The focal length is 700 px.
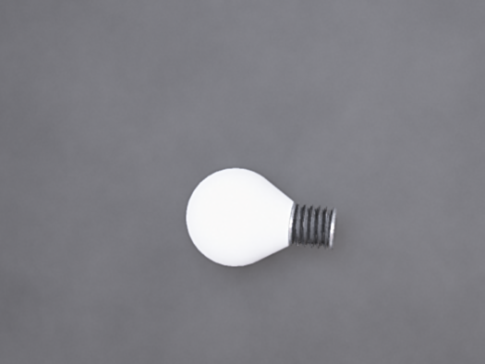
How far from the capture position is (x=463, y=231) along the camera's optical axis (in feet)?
1.406

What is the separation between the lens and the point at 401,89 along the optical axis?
43.6 cm

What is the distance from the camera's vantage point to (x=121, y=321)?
1.538 ft

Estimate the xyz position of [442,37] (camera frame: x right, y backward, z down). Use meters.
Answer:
(0.122, -0.432, -0.088)

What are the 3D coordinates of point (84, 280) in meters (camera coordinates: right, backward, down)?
(-0.107, -0.474, 0.067)

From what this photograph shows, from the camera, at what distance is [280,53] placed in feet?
1.478

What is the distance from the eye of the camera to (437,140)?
432 mm

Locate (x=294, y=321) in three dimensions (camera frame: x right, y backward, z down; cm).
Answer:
(3.3, -44.7, 8.9)

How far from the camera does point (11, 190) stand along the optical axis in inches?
19.09

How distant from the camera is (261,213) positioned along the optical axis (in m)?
0.400

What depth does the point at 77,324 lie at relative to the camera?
0.475 meters

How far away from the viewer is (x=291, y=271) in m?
0.448
